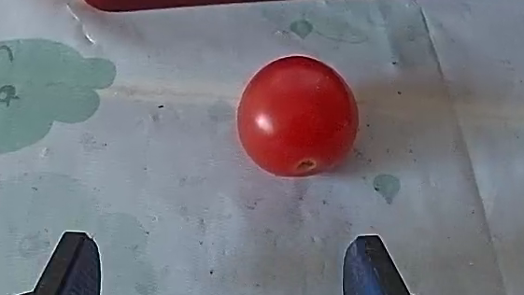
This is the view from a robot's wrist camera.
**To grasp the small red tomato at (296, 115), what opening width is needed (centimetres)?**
3.0cm

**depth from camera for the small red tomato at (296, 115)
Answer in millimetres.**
136mm

